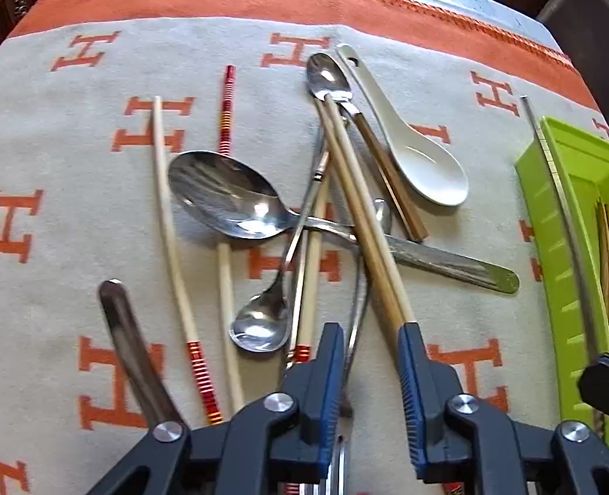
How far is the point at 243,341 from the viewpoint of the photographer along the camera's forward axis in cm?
15.3

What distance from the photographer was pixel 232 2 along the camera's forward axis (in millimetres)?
258

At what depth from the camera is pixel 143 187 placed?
0.18 m

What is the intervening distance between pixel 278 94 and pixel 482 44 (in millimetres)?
238

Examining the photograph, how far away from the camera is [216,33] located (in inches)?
9.38

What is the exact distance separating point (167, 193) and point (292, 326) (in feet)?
0.31

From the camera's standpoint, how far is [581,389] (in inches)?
4.10

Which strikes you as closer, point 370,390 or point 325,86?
point 370,390

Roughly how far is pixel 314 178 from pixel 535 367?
0.17 metres

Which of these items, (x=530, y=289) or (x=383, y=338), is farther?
(x=530, y=289)

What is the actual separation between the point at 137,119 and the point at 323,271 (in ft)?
0.48

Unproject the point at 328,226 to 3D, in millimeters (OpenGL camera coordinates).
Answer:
(12, 11, -183)

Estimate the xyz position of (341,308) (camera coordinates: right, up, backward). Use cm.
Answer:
(1.8, -2.9, -17.3)

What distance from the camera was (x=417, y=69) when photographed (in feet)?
0.84

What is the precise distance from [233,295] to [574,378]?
0.20m

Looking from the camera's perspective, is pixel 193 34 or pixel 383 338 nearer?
pixel 383 338

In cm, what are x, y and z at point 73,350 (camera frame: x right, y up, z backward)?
(-11.5, -4.9, -14.5)

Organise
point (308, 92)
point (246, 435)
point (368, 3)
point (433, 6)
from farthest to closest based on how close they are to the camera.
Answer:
point (433, 6)
point (368, 3)
point (308, 92)
point (246, 435)

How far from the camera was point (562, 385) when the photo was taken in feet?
0.54

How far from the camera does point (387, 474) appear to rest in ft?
0.47

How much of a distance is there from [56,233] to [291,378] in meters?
0.16

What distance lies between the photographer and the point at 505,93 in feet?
0.88

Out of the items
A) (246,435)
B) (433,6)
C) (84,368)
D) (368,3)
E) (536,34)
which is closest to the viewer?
(246,435)
